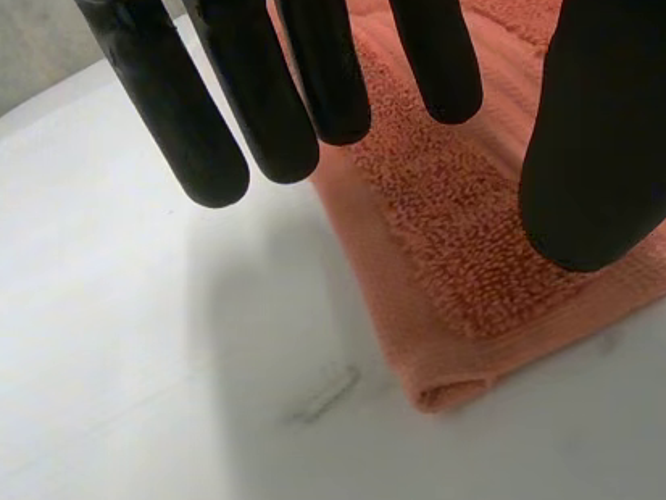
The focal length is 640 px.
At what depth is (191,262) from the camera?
0.20 metres

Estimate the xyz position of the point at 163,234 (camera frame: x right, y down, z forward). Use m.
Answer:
(-0.059, -0.006, 0.228)

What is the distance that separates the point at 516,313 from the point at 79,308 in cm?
15.0

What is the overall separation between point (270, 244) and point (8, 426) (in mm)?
84

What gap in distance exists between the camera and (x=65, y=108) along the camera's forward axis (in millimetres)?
470

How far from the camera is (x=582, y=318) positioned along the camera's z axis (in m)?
0.11

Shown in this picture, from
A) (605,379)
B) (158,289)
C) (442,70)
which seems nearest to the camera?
(605,379)

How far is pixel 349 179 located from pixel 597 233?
0.11 meters

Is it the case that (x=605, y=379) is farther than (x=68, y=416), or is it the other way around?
(x=68, y=416)

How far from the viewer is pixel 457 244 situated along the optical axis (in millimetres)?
145

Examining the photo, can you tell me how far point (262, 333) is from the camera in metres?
0.16

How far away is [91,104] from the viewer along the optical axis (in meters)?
0.44

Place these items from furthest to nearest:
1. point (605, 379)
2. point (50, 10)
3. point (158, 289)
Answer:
point (50, 10), point (158, 289), point (605, 379)

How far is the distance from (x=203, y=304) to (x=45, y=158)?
257mm

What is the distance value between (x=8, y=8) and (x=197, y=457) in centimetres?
59.6

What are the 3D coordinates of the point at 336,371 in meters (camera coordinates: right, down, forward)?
(0.001, 0.025, 0.135)

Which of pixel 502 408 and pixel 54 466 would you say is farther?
pixel 54 466

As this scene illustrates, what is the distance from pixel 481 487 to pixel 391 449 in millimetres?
19

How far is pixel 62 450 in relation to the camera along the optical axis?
0.16 meters

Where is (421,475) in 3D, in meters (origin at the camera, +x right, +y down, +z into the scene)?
(0.015, 0.037, 0.106)

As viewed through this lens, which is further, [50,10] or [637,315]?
[50,10]

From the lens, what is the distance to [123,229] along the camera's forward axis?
25.0 cm

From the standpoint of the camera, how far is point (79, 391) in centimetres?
17.7
